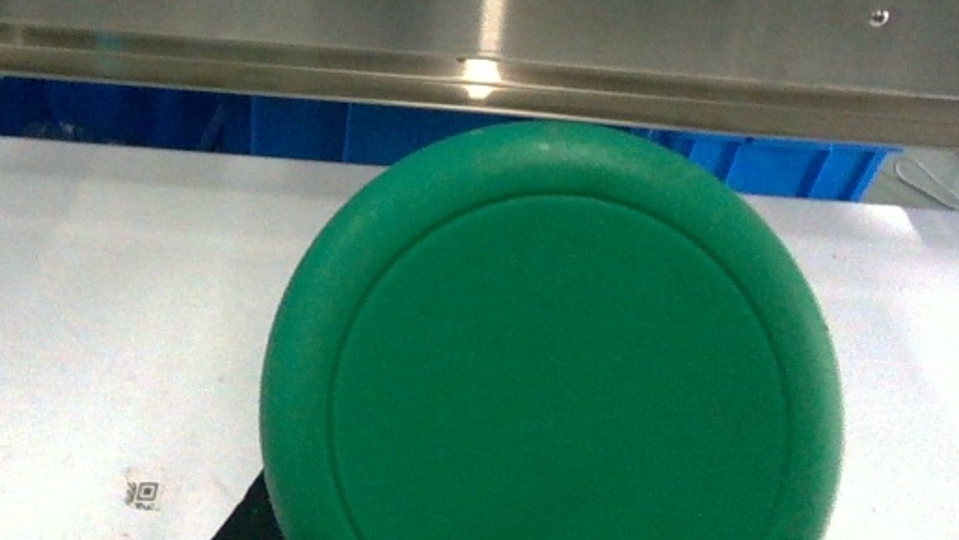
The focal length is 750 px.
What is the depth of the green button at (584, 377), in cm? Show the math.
Physical size ~ 5.1 cm
Endpoints: (261, 377), (838, 377)
Apparent size = 838 - 261 = 577 px
Depth = focal length * physical size / apparent size = 750 * 5.1 / 577 = 6.6 cm
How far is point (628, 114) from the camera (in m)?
0.401
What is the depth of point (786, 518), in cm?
6.4
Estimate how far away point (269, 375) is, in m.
0.065
